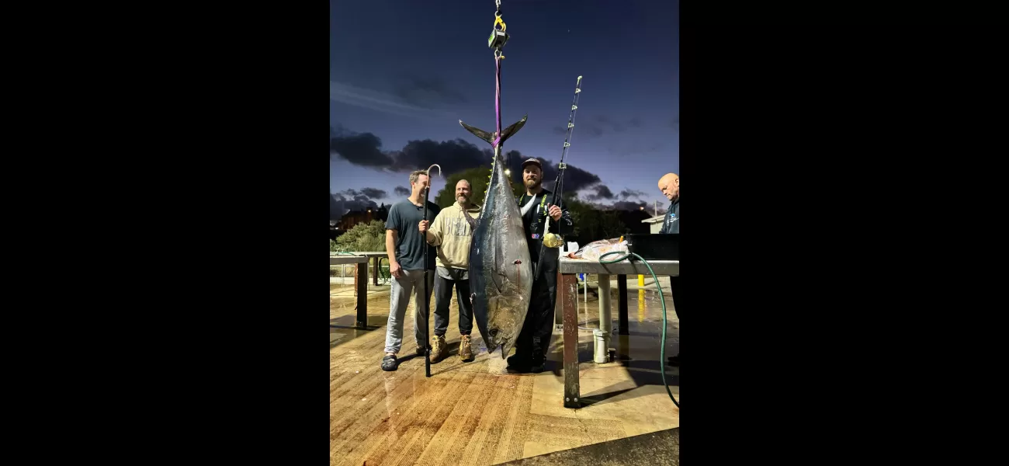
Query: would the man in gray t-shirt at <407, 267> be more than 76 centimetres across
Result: No
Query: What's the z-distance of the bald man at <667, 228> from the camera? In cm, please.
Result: 397.6 centimetres
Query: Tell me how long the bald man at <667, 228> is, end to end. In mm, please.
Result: 1856 millimetres
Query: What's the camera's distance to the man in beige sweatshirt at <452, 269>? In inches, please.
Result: 159.9 inches
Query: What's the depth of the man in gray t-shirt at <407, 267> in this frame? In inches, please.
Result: 157.3 inches
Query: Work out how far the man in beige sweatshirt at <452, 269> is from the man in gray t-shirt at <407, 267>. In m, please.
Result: 0.422 metres
